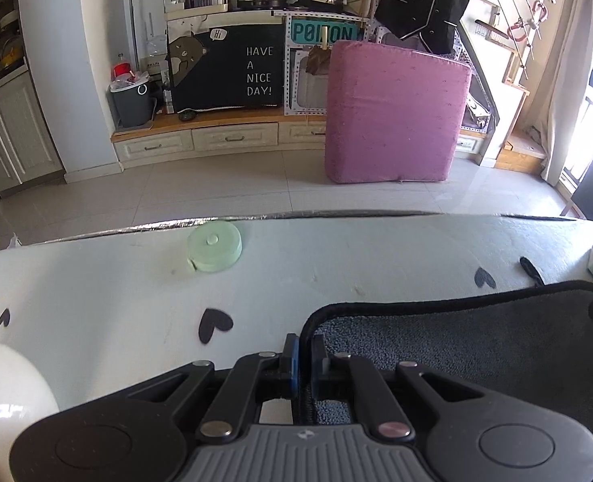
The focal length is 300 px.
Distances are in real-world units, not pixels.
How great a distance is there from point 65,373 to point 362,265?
277 millimetres

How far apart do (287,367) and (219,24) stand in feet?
5.276

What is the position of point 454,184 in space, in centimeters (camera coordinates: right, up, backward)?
(96.4, 36.4, -164.8)

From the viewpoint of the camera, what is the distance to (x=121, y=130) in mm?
1486

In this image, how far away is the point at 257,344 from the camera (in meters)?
0.208

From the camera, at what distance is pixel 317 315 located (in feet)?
0.714

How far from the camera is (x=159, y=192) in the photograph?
147.1 cm

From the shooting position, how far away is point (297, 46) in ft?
4.115

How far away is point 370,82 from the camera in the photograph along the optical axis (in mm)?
1198

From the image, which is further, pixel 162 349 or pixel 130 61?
pixel 130 61

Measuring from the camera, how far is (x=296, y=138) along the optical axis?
1659mm

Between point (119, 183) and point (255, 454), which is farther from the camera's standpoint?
point (119, 183)

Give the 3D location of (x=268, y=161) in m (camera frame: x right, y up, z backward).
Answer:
(-0.156, 0.449, -1.655)

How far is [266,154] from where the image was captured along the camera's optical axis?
170.7cm

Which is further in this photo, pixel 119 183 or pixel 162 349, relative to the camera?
pixel 119 183

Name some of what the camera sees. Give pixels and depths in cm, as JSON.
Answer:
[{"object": "white table", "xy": [104, 300], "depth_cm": 22.4}, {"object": "pale green round tape measure", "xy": [214, 248], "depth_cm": 25.3}, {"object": "towel", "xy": [467, 348], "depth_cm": 19.7}, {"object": "pink cushion", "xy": [395, 110], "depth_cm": 130.2}]

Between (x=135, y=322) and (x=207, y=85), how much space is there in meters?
1.554

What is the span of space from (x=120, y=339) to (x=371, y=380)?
208 mm
